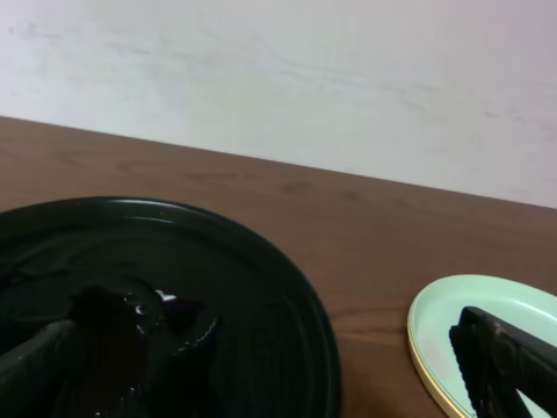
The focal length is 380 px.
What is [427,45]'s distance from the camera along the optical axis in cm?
52.6

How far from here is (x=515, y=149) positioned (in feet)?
1.950

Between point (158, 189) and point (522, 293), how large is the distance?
420 mm

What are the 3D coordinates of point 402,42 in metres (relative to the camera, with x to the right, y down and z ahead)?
(0.169, -0.229, 0.524)

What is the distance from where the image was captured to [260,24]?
0.519 meters

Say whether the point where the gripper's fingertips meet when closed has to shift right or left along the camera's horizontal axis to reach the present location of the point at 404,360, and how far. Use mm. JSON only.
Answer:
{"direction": "right", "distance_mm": 107}

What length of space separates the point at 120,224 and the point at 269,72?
0.309 meters

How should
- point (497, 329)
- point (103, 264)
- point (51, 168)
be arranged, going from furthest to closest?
point (51, 168) > point (103, 264) > point (497, 329)

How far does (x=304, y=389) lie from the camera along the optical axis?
267 millimetres

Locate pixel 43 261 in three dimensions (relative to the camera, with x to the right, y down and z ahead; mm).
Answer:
(-215, 48, 331)

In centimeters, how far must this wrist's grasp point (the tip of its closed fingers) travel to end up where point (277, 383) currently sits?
19.8

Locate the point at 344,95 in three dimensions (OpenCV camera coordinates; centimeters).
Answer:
(9.6, -16.8, 56.3)

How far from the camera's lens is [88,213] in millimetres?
386

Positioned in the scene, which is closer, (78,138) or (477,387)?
(477,387)

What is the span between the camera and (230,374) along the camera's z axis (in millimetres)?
270

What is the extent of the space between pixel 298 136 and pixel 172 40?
0.770 ft

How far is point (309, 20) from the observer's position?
0.514 m

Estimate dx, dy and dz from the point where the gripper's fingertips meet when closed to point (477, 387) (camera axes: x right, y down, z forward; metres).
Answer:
(0.051, 0.007, -0.006)

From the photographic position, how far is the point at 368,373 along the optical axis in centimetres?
29.5

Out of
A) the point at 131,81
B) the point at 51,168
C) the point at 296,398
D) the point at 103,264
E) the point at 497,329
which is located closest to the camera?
the point at 497,329

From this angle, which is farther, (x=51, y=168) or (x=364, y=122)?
(x=364, y=122)

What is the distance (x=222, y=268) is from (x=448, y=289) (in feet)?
0.711

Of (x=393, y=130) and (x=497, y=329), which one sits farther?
(x=393, y=130)

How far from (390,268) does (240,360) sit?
210 mm

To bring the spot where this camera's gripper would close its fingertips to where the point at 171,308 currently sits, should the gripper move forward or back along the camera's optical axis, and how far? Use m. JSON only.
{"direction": "forward", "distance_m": 0.218}

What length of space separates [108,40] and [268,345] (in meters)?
0.491

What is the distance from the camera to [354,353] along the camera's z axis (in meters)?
0.309
